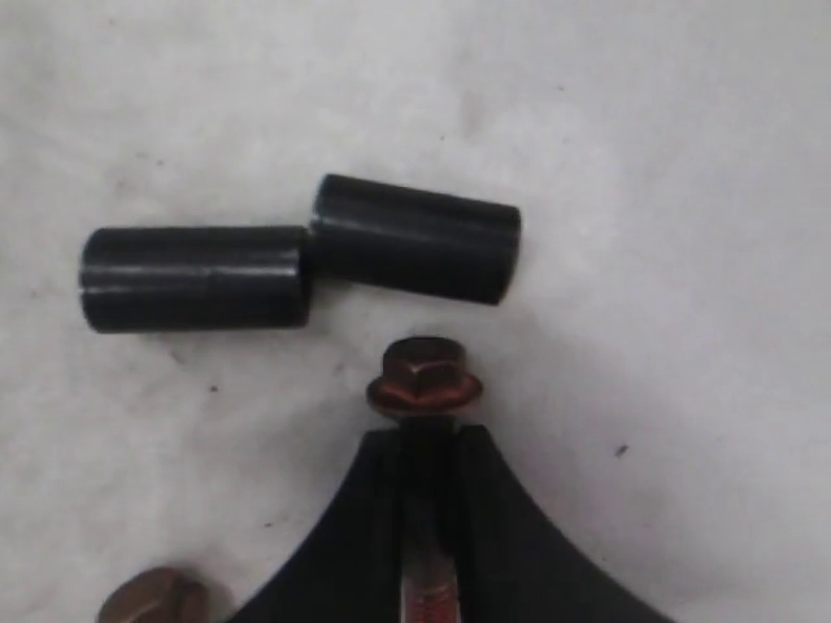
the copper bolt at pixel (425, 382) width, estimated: 1.6 cm
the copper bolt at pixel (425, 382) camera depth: 9.6 cm
